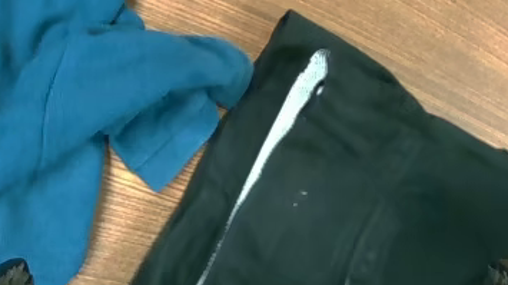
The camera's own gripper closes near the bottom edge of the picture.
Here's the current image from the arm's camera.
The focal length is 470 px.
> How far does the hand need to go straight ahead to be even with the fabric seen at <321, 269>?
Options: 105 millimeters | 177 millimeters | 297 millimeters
177 millimeters
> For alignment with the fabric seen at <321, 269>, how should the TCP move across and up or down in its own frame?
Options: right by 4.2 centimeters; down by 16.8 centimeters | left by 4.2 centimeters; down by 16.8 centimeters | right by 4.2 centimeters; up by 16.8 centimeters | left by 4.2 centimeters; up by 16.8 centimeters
right by 4.2 centimeters; down by 16.8 centimeters
